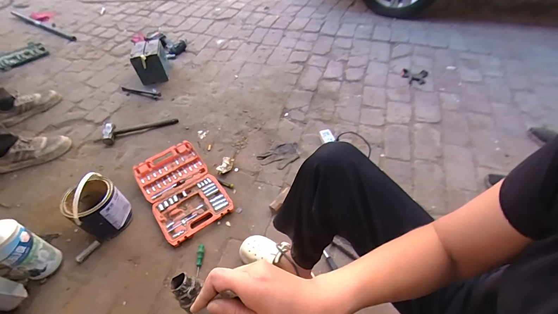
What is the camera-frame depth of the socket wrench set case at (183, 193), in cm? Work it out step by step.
Edges: (161, 151), (203, 228)
Actual size across the view ≈ 33.4 cm
Apparent size = √((203 − 161)² + (228 − 151)²) = 88 px
Focal length ≈ 270 px
Distance from the camera = focal length × actual size ÷ apparent size = 270 × 33.4 ÷ 88 = 102.5 cm
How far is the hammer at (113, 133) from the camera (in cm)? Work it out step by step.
Edges: (103, 126), (178, 122)
Actual size across the view ≈ 35.8 cm
Apparent size = √((178 − 103)² + (126 − 122)²) = 75 px
Distance from the camera = focal length × actual size ÷ apparent size = 270 × 35.8 ÷ 75 = 128.9 cm
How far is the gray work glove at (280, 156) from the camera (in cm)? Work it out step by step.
Edges: (261, 165), (297, 144)
Actual size across the view ≈ 18.2 cm
Apparent size = √((297 − 261)² + (165 − 144)²) = 42 px
Distance from the camera = focal length × actual size ÷ apparent size = 270 × 18.2 ÷ 42 = 117.0 cm
